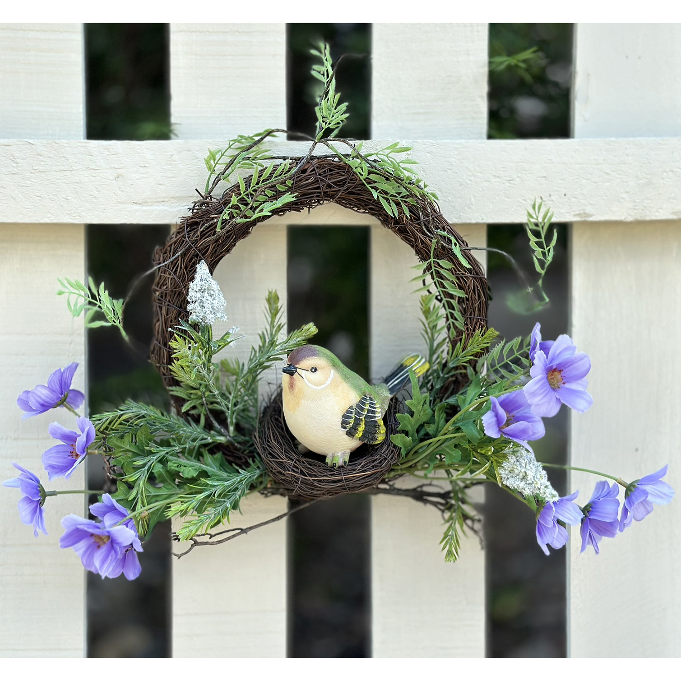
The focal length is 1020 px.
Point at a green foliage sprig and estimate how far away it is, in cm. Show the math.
Position in the image: (328, 96)
Opposite edges: (322, 43), (331, 136)
Span in pixels = sqrt((331 - 322)**2 + (136 - 43)**2) = 93 px
Physical span ~ 7.1 cm
Distance = focal length * physical span / span in pixels = 1020 * 7.1 / 93 = 77.9 cm
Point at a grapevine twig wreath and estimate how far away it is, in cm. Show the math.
Position in the image: (257, 441)
Opposite edges: (19, 398), (586, 360)
Span in pixels = sqrt((586 - 19)**2 + (398 - 360)**2) = 568 px
Physical span ~ 44.1 cm
Distance = focal length * physical span / span in pixels = 1020 * 44.1 / 568 = 79.2 cm
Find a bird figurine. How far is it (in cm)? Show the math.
Position in the image: (338, 401)
Opposite edges: (284, 407), (427, 368)
Span in pixels = sqrt((427 - 284)**2 + (407 - 368)**2) = 148 px
Physical span ~ 11.2 cm
Distance = focal length * physical span / span in pixels = 1020 * 11.2 / 148 = 77.2 cm
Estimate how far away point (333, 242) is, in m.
1.133
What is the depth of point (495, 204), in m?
0.845
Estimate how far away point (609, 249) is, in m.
0.880
